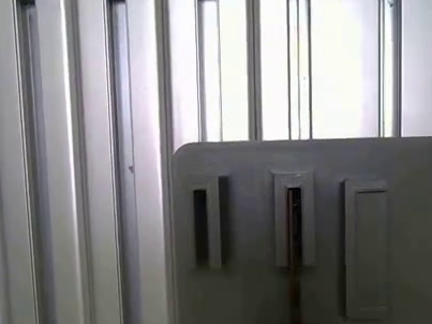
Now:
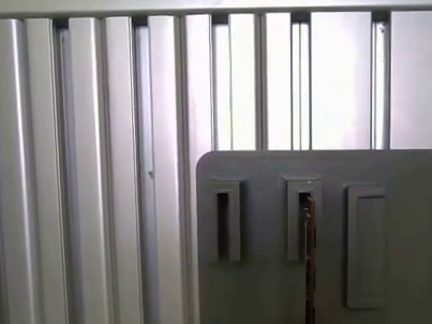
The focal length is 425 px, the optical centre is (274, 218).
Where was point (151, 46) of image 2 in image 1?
[129, 23]
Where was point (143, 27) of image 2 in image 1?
[120, 2]
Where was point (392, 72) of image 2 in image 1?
[402, 51]
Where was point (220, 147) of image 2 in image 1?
[207, 138]
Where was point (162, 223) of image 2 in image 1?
[143, 223]
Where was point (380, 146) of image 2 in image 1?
[389, 134]
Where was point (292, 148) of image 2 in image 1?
[288, 138]
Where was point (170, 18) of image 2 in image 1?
out of view
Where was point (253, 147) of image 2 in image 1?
[245, 138]
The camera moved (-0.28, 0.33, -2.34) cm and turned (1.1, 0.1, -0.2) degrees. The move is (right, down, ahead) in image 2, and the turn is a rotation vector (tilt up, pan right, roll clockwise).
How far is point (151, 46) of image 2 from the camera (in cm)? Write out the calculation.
In image 1: (129, 23)
Lens distortion: small
Corrected for the turn = (129, 23) rotated by (-1.1, -0.1, 0.2) degrees = (130, 32)
Disparity in x = 130 − 151 = -21 px
Pixels from centre = 130 − 274 = -144 px
Depth = (focal length × move right − pixels from centre × move ahead) / disparity = (425 × (-0.28) − (-144) × (-2.34)) / (-21) = (-119 − 336.96) / (-21) = -455.96 / (-21) = 21.7 cm
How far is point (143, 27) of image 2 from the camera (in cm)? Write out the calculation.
In image 1: (120, 2)
Lens distortion: small
Corrected for the turn = (120, 2) rotated by (-1.1, -0.1, 0.2) degrees = (121, 12)
Disparity in x = 121 − 143 = -22 px
Pixels from centre = 121 − 274 = -153 px
Depth = (focal length × move right − pixels from centre × move ahead) / disparity = (425 × (-0.28) − (-153) × (-2.34)) / (-22) = (-119 − 358.02) / (-22) = -477.02 / (-22) = 21.7 cm
